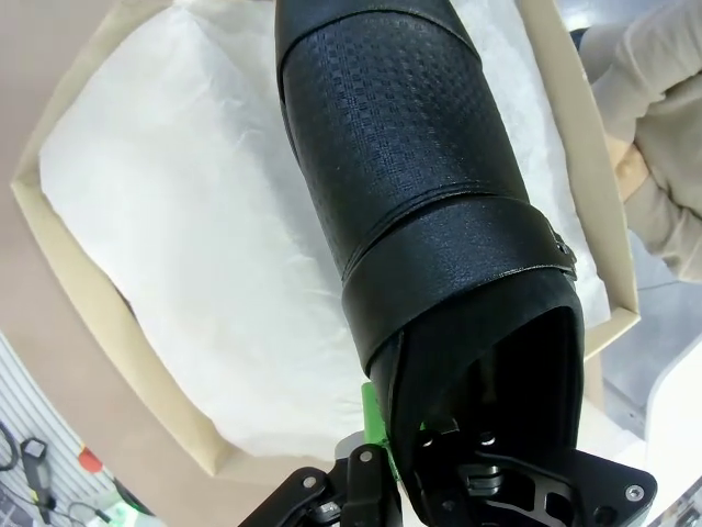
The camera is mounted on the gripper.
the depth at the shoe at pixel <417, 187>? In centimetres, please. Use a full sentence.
Looking through the camera, the shoe at pixel <417, 187> is about 10 centimetres away.
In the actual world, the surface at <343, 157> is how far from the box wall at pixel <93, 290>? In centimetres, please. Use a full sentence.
The segment joining the surface at <343, 157> and the box wall at pixel <93, 290> has a length of 29 centimetres.
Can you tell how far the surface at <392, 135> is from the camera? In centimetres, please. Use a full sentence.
The distance from the camera to the surface at <392, 135> is 11 centimetres.
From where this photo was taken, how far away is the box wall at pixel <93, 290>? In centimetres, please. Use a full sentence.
In camera coordinates, the box wall at pixel <93, 290> has a depth of 29 centimetres.
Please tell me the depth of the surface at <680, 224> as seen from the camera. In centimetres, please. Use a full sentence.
In this image, the depth of the surface at <680, 224> is roughly 36 centimetres.
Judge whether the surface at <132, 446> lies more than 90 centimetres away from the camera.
Nope.
